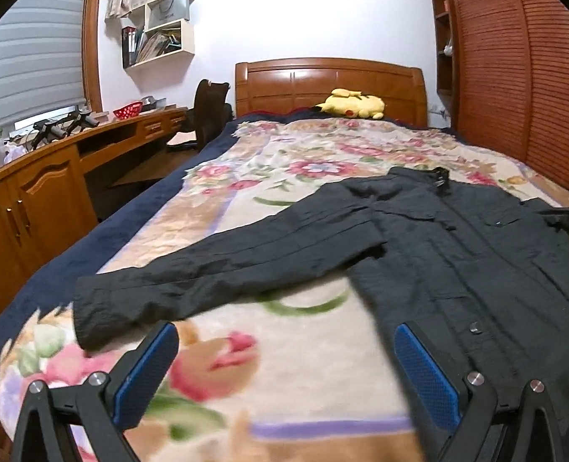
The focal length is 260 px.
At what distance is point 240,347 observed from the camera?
0.208 meters

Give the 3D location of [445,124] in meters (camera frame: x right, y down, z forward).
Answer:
(1.377, -0.953, 1.778)

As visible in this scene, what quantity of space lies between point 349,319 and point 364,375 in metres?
0.069

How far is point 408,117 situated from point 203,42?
1.706m

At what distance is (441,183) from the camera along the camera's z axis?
492 millimetres

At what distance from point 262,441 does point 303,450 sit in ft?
0.090

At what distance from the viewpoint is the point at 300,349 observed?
205mm

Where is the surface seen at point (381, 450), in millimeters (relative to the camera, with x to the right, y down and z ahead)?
(61, 136, 109)

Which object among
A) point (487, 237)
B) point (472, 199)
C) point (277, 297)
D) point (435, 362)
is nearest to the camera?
point (435, 362)

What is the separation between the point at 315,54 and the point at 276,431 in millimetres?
2117

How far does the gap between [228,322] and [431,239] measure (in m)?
0.303

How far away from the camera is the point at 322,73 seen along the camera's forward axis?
5.353 ft

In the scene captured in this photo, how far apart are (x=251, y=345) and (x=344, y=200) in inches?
11.06

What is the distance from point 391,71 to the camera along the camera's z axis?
1.588m

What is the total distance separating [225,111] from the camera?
1530mm

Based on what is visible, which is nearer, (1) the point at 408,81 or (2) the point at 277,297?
(2) the point at 277,297

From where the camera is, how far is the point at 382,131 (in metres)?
1.363

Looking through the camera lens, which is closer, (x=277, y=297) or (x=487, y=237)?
(x=277, y=297)

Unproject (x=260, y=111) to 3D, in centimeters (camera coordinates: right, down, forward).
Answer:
(-16.7, -83.5, 166.6)

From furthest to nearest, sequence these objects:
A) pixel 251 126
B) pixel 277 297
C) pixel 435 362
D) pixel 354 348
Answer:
pixel 251 126, pixel 277 297, pixel 354 348, pixel 435 362

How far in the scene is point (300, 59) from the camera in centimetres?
161.9

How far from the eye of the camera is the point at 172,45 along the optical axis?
142.8 cm

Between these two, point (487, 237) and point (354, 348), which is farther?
point (487, 237)
